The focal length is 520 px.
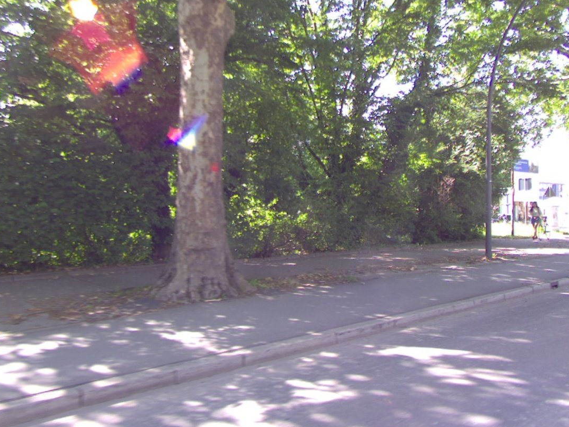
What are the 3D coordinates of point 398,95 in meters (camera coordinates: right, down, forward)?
(3.88, -3.92, 18.51)

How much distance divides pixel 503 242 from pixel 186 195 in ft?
56.6

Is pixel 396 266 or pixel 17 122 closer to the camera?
pixel 17 122

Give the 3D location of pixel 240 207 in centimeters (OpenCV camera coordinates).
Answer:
(-139, -17, 1627)

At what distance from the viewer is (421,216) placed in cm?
2174

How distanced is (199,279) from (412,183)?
544 inches

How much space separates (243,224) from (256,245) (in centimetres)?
68

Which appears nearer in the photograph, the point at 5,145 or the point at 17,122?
the point at 5,145

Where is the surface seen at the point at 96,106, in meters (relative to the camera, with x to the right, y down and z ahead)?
(-4.27, -2.35, 11.46)

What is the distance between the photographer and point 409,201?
19113mm

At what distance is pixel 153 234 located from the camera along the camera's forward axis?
1188 cm

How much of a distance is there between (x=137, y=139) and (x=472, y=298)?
797 cm

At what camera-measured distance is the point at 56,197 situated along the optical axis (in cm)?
952

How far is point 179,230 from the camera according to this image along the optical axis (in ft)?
25.5

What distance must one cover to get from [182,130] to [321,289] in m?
3.40

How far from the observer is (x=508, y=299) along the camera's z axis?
31.8 feet

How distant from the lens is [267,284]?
30.4 ft

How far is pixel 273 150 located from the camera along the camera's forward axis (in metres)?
13.9

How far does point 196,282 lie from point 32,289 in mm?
2886

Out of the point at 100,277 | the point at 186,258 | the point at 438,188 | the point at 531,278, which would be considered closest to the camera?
the point at 186,258

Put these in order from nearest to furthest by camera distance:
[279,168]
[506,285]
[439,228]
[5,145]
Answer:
[5,145] → [506,285] → [279,168] → [439,228]

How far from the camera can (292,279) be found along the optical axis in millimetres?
9809
